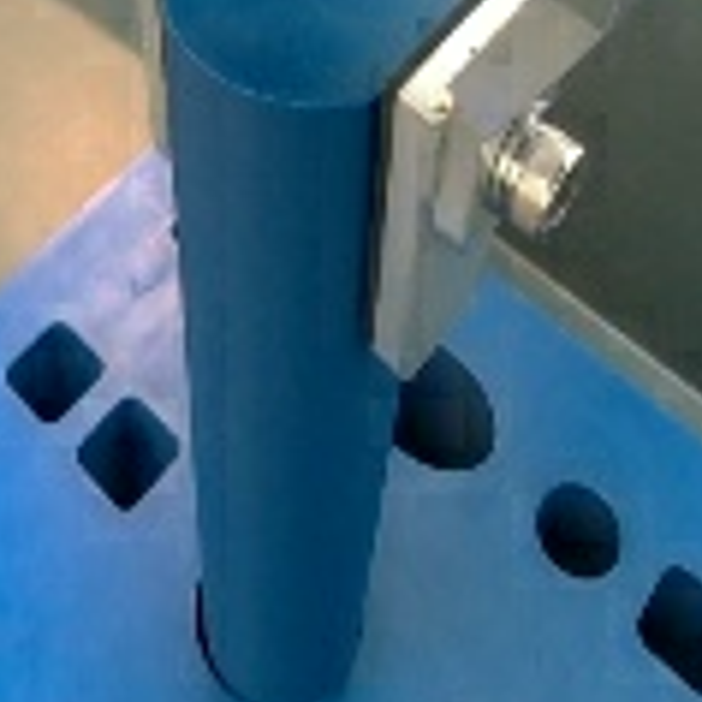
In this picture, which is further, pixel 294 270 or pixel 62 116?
pixel 62 116

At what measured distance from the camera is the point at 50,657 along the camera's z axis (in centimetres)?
22.4

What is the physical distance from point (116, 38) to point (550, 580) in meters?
0.282

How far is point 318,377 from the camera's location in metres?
0.140

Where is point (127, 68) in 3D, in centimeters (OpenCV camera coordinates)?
(-10.0, -9.5, 41.2)

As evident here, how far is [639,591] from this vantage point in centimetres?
24.6

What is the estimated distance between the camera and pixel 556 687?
0.231 meters

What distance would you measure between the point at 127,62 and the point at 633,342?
23.3 centimetres

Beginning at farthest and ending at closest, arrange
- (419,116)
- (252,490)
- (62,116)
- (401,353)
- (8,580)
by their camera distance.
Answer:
(62,116), (8,580), (252,490), (401,353), (419,116)

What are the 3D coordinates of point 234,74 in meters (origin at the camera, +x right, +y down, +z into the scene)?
(-0.014, -0.025, 0.111)

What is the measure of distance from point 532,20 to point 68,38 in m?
0.348

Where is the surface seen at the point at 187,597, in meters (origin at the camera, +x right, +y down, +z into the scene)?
(-0.042, 0.048, 0.235)

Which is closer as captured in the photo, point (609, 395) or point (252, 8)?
point (252, 8)

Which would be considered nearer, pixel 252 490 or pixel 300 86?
pixel 300 86

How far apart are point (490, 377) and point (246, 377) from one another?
0.146 meters

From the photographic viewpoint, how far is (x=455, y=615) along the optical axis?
23.8 cm

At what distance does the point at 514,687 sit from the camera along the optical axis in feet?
0.756

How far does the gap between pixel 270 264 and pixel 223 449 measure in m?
0.039

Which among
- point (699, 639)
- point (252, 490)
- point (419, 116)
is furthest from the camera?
point (699, 639)

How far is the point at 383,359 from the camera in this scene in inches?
5.32

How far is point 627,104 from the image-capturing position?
1.049ft

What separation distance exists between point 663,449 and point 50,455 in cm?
17.1

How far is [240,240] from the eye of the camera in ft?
0.409
